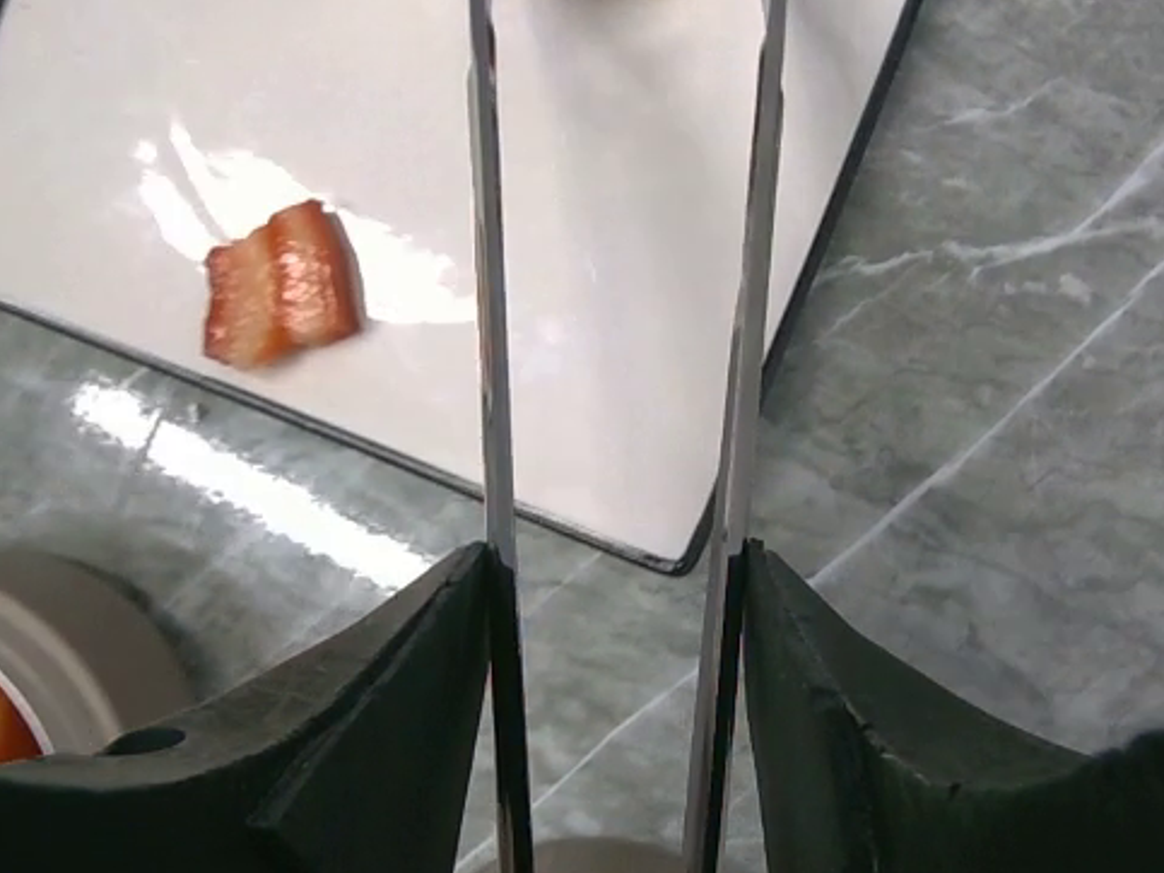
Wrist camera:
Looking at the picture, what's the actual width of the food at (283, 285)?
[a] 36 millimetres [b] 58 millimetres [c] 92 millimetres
a
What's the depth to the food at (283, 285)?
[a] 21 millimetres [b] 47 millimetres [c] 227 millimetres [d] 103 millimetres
c
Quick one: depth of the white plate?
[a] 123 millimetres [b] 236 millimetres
b
